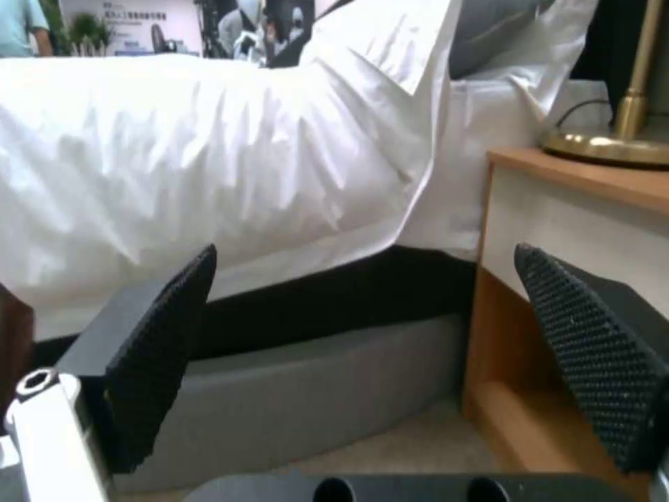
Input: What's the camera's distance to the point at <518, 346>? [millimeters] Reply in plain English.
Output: It's about 714 mm away.
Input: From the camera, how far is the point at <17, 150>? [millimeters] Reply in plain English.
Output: The depth is 438 mm.
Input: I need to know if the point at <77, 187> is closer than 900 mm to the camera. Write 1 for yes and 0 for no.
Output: 1
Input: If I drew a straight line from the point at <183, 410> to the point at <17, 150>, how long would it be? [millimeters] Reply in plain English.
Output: It's about 376 mm.
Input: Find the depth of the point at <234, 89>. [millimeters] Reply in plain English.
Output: About 478 mm from the camera.
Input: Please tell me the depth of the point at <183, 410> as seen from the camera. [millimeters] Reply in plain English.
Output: That's 593 mm.
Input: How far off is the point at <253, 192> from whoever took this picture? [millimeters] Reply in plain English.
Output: Estimated at 483 mm.
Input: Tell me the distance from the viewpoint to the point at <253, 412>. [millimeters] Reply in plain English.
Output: Looks like 632 mm.
